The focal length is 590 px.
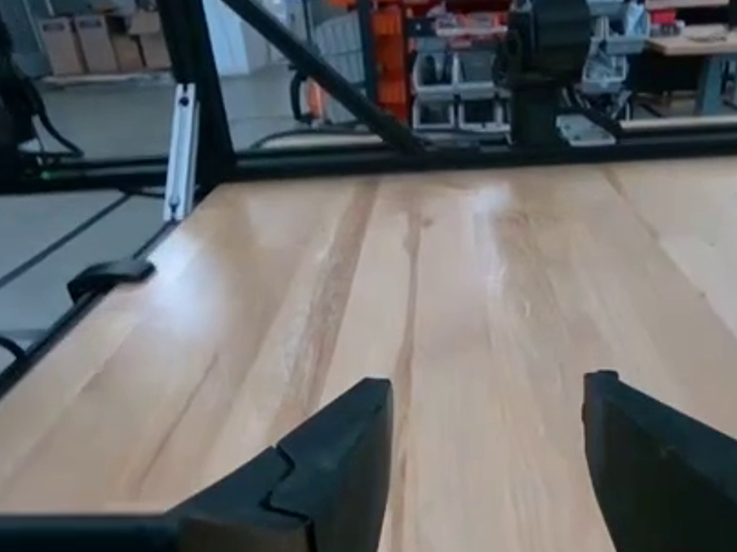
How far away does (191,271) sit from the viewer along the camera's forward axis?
19.06 inches

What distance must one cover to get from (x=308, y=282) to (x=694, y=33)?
2177 mm

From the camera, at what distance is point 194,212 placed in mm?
610

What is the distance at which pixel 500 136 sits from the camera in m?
0.682

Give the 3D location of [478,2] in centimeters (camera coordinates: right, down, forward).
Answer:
(42.1, -103.7, 224.8)

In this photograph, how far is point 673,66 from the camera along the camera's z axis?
7.729 feet

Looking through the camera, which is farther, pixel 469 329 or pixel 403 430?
pixel 469 329

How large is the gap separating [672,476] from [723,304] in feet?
1.127

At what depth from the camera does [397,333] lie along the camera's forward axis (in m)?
0.367

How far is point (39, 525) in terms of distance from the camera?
3.8cm

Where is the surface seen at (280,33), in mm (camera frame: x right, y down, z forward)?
(-86, -242, 611)

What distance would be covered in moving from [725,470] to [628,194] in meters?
0.526

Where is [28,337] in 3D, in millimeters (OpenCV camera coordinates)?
(-224, 41, 416)

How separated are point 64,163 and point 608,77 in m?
1.753

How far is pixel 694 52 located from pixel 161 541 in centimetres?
226.5

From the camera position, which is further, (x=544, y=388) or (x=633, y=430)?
(x=544, y=388)

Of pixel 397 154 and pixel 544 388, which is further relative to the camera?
pixel 397 154

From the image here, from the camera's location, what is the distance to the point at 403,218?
1.771 feet

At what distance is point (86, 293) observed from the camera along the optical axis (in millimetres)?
471

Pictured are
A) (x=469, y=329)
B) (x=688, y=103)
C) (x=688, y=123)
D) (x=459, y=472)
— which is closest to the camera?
(x=459, y=472)

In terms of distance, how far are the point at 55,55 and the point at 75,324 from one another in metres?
5.025

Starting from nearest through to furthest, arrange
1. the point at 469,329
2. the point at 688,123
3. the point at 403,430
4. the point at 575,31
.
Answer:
the point at 403,430
the point at 469,329
the point at 575,31
the point at 688,123

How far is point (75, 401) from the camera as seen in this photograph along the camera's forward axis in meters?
0.343
